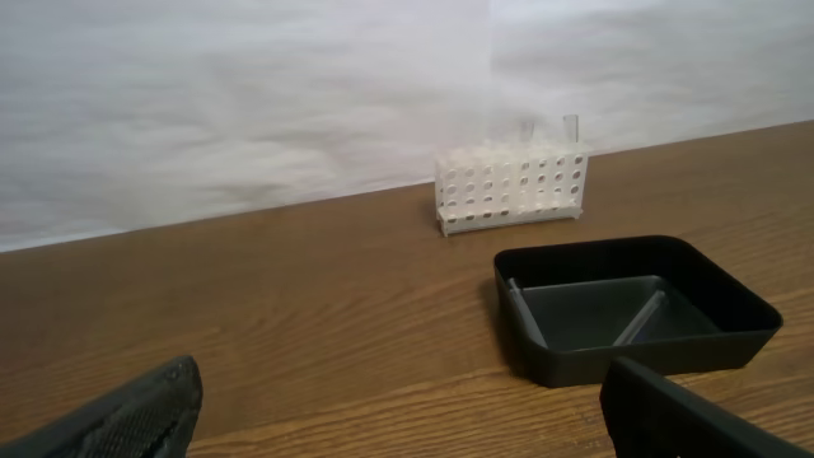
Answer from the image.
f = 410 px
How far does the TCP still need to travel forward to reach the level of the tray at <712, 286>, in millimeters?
228
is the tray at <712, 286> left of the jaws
No
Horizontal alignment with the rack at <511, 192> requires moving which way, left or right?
right
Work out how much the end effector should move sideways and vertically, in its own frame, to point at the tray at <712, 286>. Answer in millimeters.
right 262, down 124
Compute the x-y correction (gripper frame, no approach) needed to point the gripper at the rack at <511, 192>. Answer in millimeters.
right 124, down 105
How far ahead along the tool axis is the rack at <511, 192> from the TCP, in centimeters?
39.7
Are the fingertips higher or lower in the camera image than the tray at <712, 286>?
Lower
